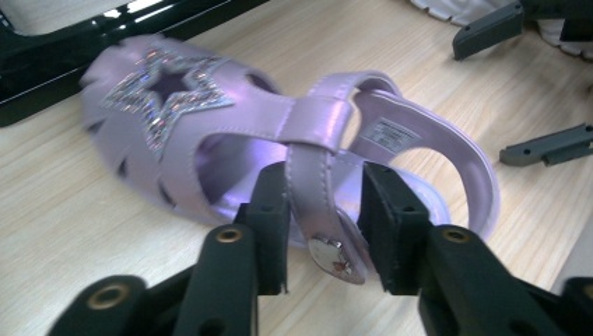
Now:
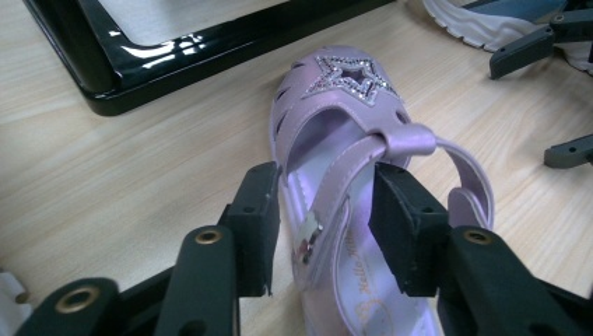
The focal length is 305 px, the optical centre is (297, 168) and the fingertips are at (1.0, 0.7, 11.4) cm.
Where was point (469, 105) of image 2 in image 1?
[427, 94]
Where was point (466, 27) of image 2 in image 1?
out of view
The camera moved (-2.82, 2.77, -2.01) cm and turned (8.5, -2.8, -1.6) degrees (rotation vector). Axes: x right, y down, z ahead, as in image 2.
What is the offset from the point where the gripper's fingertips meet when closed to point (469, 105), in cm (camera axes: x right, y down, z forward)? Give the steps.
In image 1: (427, 94)
Lens distortion: small
Corrected for the turn = (427, 94) rotated by (-8.5, 2.8, 1.6) degrees = (443, 143)
Shift in y = 143 - 105 = 38 px
Pixels from centre = 143 - 168 = -25 px
Depth = (focal length * move down - pixels from centre * move ahead) / shift = (305 * 2.77 - (-25) * (-2.01)) / 38 = (844.85 - 50.25) / 38 = 794.6 / 38 = 20.9 cm
Right of the camera = (x - centre x) * depth / focal length = (469 - 297) * 20.9 / 305 = 11.8 cm
Down from the camera = (y - centre y) * depth / focal length = (105 - 168) * 20.9 / 305 = -4.3 cm
From the fingertips = (right, down, depth) - fingertips = (11.8, -4.3, 20.9) - (1.0, 0.7, 11.4) = (10.8, -5.0, 9.5) cm
Between the fingers? no
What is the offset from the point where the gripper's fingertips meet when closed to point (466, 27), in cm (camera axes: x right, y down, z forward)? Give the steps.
In image 1: out of view, so can't triangulate
Depth: about 24.2 cm
Right of the camera: about 13.6 cm
Down from the camera: about -11.3 cm
From the fingertips = (right, down, depth) - fingertips = (13.6, -11.3, 24.2) - (1.0, 0.7, 11.4) = (12.6, -12.0, 12.8) cm
Between the fingers? no
